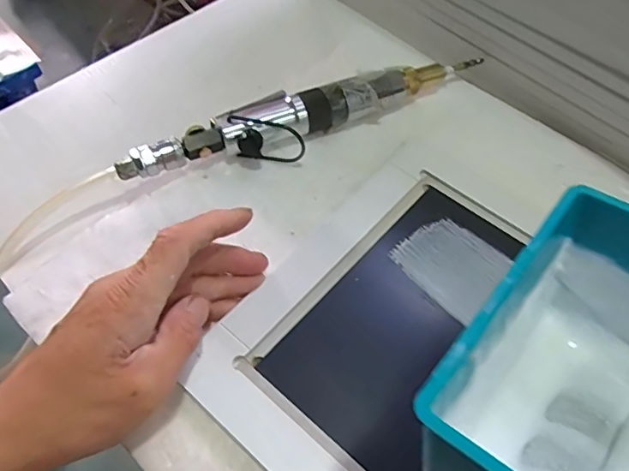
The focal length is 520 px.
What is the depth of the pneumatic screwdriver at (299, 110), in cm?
40.6
